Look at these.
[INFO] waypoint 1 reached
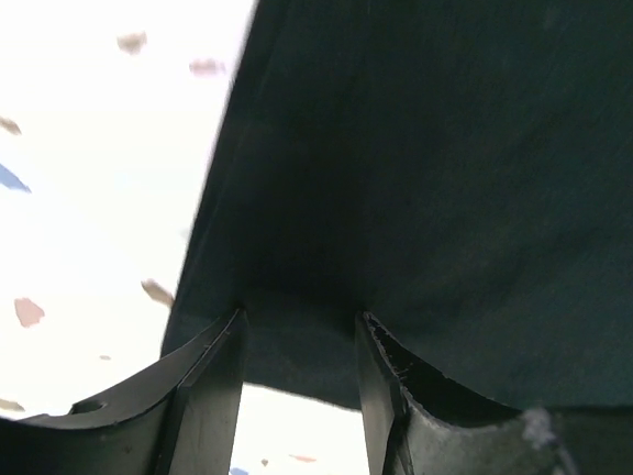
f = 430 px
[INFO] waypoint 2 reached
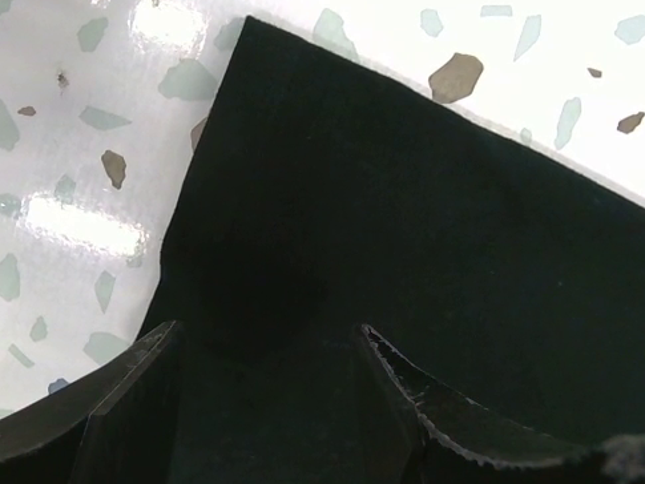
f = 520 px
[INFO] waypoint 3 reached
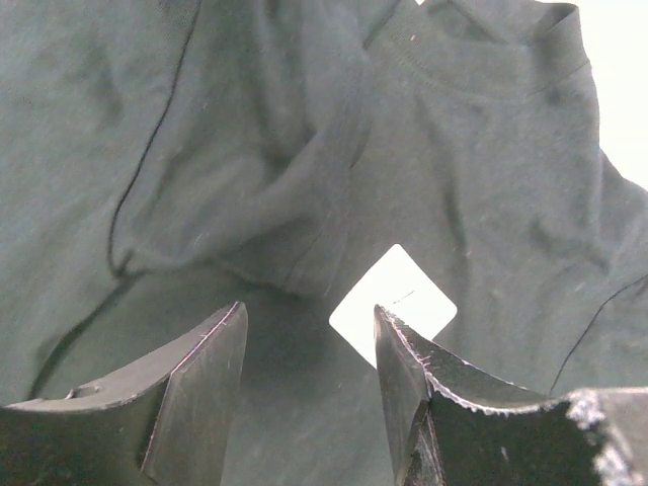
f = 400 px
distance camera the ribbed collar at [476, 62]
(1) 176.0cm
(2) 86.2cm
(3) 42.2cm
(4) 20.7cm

(4) 20.7cm

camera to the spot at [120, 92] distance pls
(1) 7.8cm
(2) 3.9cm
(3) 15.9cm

(3) 15.9cm

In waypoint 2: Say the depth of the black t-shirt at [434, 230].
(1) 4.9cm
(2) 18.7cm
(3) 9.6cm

(2) 18.7cm

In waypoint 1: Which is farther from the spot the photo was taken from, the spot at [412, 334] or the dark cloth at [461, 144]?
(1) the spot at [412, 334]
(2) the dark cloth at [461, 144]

(1) the spot at [412, 334]

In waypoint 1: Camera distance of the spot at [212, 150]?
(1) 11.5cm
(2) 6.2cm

(1) 11.5cm

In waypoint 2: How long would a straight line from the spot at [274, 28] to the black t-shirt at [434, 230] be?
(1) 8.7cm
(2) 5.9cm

(1) 8.7cm

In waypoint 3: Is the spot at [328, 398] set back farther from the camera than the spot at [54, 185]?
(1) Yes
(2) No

(1) Yes

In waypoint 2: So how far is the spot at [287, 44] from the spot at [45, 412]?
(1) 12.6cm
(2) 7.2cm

(1) 12.6cm

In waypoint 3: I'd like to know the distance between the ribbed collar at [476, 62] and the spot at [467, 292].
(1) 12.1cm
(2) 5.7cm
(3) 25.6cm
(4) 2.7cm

(1) 12.1cm

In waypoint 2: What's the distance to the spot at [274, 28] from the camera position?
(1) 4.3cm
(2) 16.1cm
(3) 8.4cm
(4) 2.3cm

(2) 16.1cm

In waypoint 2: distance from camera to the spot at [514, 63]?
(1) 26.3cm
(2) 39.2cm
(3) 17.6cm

(3) 17.6cm

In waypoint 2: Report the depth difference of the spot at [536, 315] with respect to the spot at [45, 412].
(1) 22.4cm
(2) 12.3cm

(2) 12.3cm

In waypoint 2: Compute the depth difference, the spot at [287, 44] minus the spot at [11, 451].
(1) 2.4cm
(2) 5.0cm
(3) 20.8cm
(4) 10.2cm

(4) 10.2cm

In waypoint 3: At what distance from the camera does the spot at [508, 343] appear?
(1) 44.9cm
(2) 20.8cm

(2) 20.8cm

